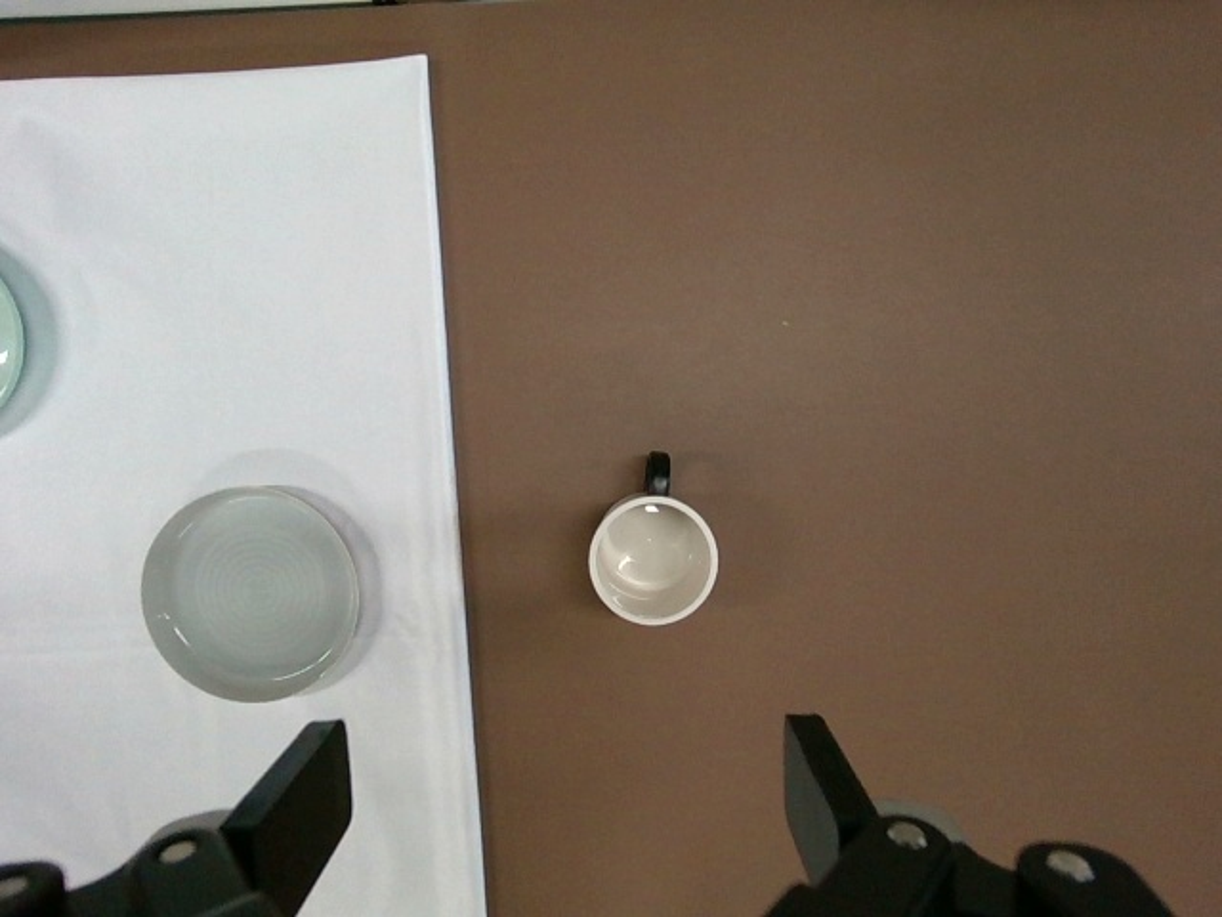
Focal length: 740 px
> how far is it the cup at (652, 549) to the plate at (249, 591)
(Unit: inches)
about 13.7 inches
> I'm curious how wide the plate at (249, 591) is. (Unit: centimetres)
about 18.6 centimetres
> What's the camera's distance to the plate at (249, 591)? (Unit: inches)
about 24.9 inches
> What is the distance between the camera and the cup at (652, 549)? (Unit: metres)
about 0.626 metres
